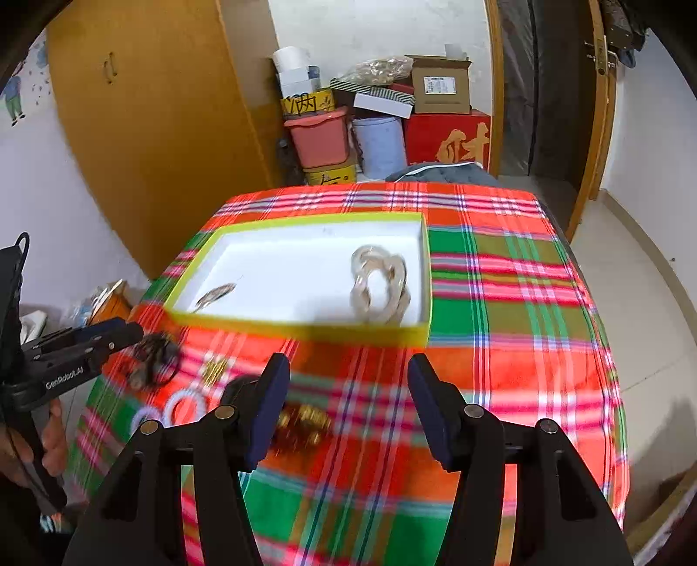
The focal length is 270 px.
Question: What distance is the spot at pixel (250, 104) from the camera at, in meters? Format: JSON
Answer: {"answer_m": 0.58}

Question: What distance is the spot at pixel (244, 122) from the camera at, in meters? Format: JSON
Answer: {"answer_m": 0.59}

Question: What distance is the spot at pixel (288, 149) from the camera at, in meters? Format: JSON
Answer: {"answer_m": 0.83}

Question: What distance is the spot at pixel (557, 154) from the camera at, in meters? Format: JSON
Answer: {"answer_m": 1.19}

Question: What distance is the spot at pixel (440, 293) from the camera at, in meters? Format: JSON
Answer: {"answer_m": 0.25}

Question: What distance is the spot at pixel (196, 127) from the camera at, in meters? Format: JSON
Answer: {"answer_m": 0.58}

